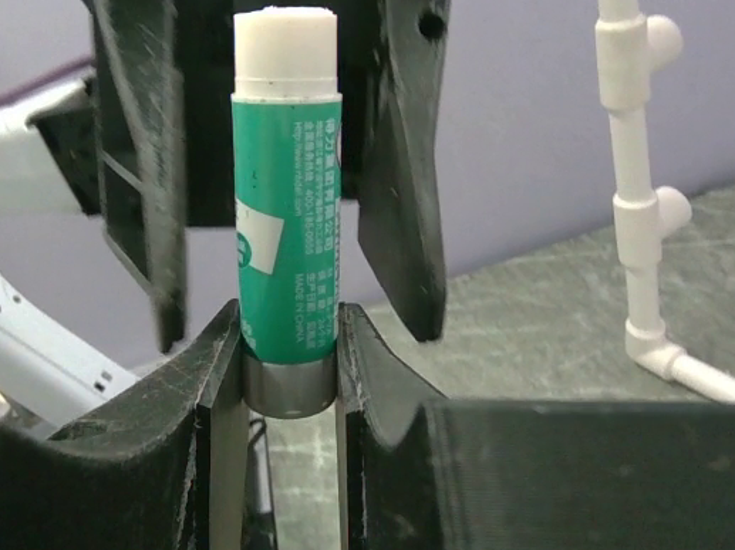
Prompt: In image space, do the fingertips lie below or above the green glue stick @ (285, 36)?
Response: In the frame, the fingertips are below the green glue stick @ (285, 36).

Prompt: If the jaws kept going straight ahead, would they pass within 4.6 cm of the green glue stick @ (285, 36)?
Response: no

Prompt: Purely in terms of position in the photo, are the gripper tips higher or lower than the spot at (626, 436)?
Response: In the photo, the gripper tips appear higher than the spot at (626, 436).

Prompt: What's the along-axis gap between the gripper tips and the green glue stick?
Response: Moving straight along its axis, the tool tip reaches the level of the green glue stick after 0.7 cm.

